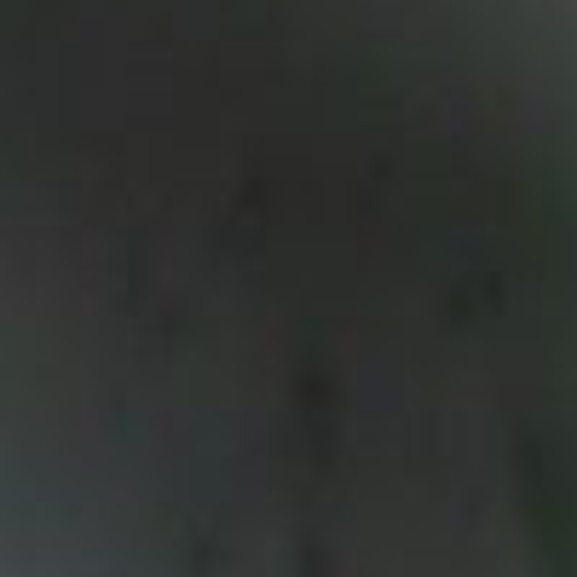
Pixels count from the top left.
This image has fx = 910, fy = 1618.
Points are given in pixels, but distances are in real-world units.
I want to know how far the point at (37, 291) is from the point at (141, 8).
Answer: 0.047 m
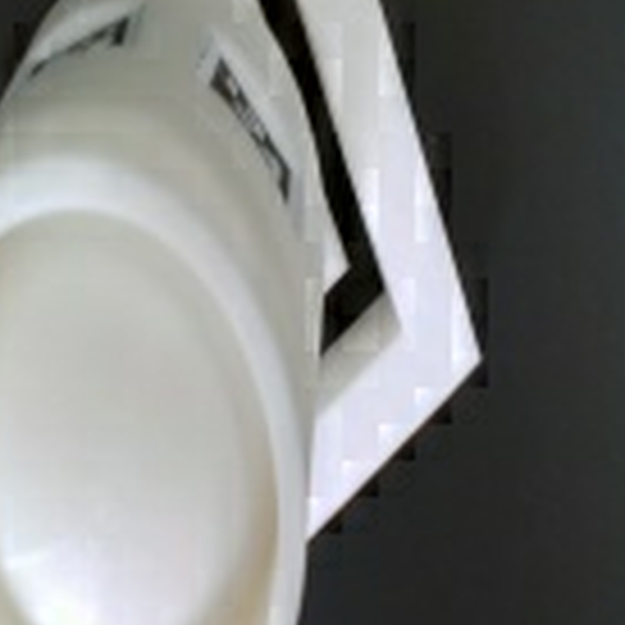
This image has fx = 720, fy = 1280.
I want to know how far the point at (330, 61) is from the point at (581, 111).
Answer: 0.099 m
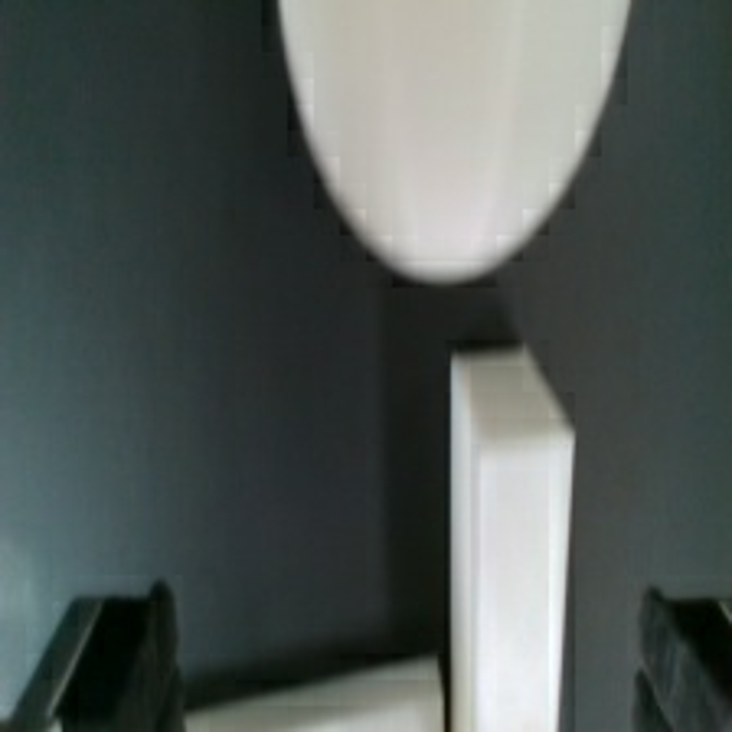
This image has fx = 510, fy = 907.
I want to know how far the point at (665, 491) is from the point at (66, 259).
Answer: 0.168 m
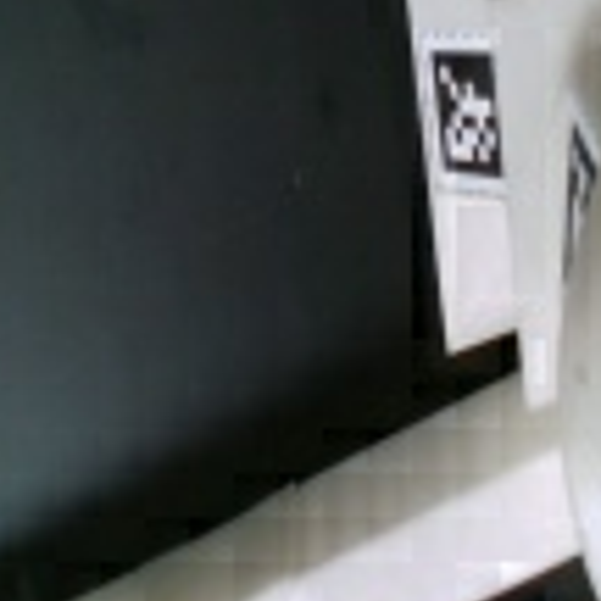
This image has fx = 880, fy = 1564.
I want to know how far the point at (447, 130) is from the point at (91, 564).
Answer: 0.137 m
